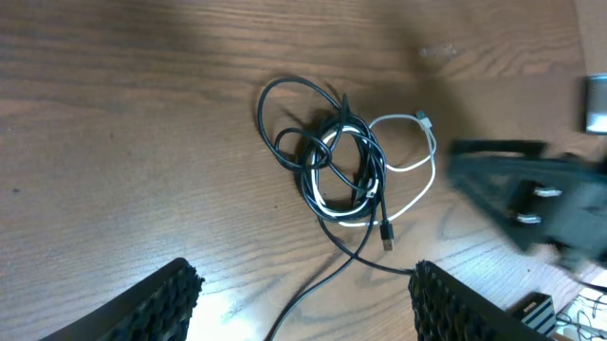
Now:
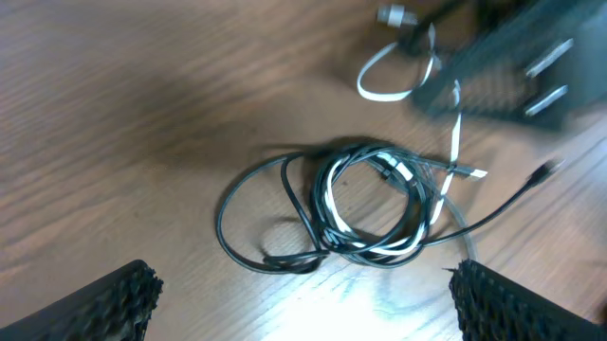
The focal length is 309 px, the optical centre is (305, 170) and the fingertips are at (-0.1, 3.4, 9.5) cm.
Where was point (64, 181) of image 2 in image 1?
[50, 65]
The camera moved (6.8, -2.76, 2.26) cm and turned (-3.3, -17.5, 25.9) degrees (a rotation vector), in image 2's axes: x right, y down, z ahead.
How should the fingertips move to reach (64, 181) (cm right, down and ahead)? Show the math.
In image 1: (50, 65)
Lens distortion: small
Without the rotation = (50, 65) rotated by (3.3, 17.5, -25.9) degrees = (157, 150)
Shift in x = 157 - 64 = 93 px
Pixels from centre = 157 - 305 = -148 px
Depth = (focal length · move right - pixels from centre · move ahead) / shift = (309 · 6.8 - (-148) · 2.26) / 93 = (2101.2 - (-334.48)) / 93 = 2435.68 / 93 = 26.2 cm
Right of the camera ≈ -20.7 cm
Down from the camera ≈ 0.9 cm
From the fingertips = (right, down, depth) - fingertips = (-20.7, 0.9, 26.2) - (-0.1, 3.4, 9.5) = (-20.6, -2.5, 16.7) cm
Between the fingers? no
